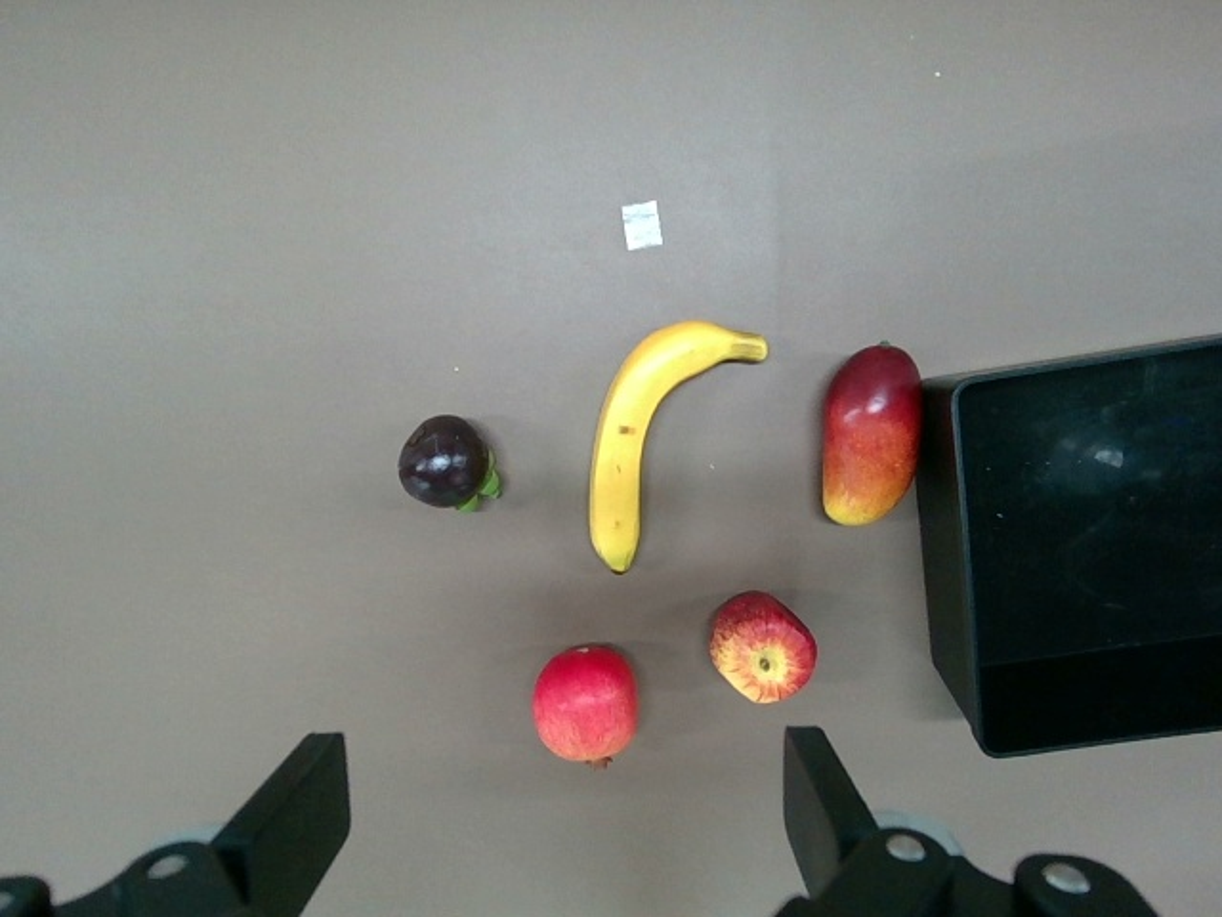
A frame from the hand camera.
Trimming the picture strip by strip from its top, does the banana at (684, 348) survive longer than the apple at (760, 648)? No.
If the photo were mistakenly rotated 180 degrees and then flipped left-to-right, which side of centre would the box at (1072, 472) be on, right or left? Right.
